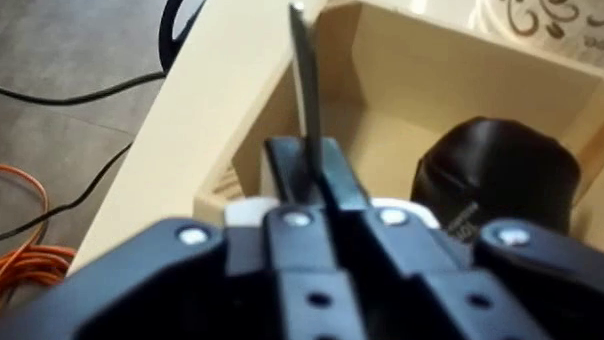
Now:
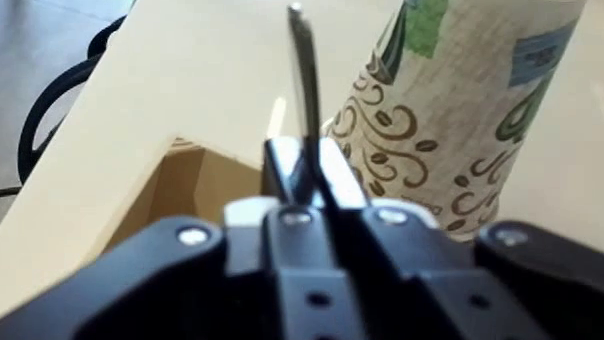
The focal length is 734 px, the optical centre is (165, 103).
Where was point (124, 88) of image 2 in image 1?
out of view
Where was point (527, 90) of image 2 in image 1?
out of view
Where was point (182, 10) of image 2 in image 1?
out of view
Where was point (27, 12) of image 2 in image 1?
out of view
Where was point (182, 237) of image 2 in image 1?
on the gripper
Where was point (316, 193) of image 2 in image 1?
on the gripper
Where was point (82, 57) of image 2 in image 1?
out of view
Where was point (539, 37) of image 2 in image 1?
out of view
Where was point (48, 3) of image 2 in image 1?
out of view
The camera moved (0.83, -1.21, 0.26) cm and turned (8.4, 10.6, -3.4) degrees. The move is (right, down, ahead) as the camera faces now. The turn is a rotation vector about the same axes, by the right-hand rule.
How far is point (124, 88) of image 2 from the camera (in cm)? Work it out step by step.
In image 1: out of view, so can't triangulate
Depth ≈ 44.6 cm
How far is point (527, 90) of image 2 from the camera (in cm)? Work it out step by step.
In image 1: out of view, so can't triangulate
Depth ≈ 27.7 cm
